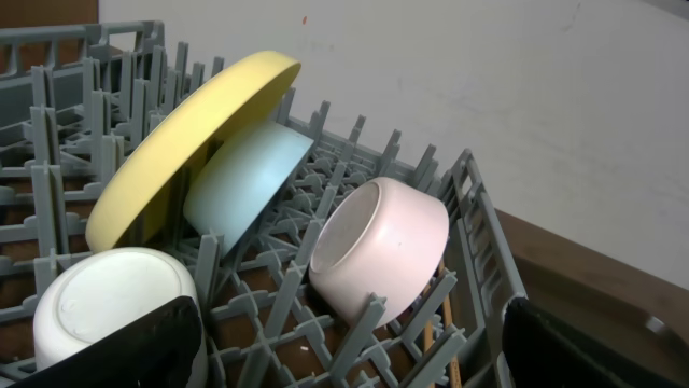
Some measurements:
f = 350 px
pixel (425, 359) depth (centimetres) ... 23
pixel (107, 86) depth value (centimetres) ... 44
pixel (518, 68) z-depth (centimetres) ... 52
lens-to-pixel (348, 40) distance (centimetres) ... 55
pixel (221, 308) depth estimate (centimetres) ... 26
